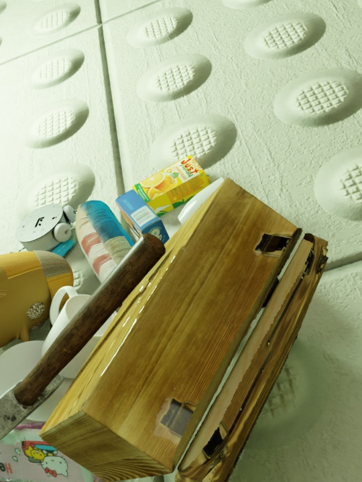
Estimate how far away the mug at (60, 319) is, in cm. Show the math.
Endpoints: (82, 293), (42, 356)
Physical span ≈ 10.2 cm
Span in the image = sqrt((82 - 42)^2 + (356 - 293)^2) = 75 px
Focal length ≈ 620 px
Depth = focal length * physical span / span in the image = 620 * 10.2 / 75 = 84.3 cm
